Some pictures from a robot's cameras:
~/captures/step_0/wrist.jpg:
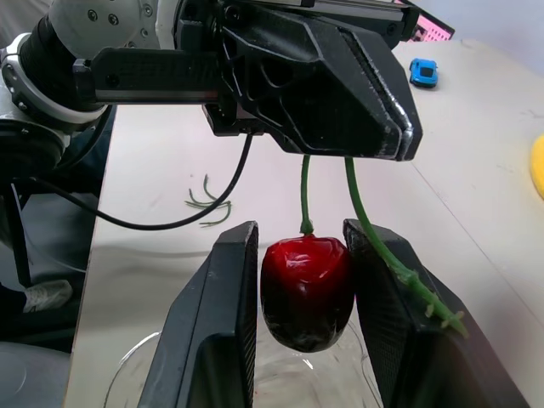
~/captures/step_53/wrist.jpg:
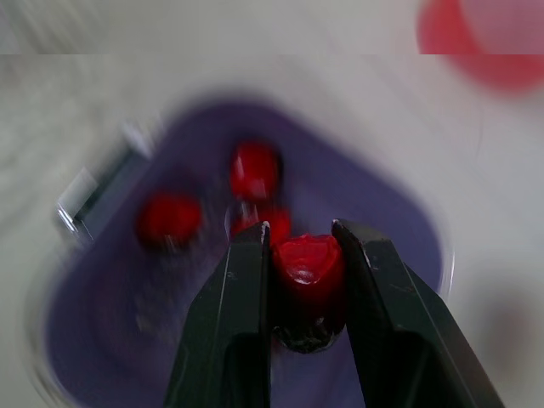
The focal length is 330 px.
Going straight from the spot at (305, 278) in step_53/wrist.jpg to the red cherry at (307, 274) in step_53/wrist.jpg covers 0.1 centimetres.
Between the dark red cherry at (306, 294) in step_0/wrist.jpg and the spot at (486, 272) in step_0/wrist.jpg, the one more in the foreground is the dark red cherry at (306, 294) in step_0/wrist.jpg.
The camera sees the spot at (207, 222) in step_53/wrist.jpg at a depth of 20.4 centimetres.
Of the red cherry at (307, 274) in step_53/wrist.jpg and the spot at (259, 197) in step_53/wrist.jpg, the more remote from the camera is the spot at (259, 197) in step_53/wrist.jpg.
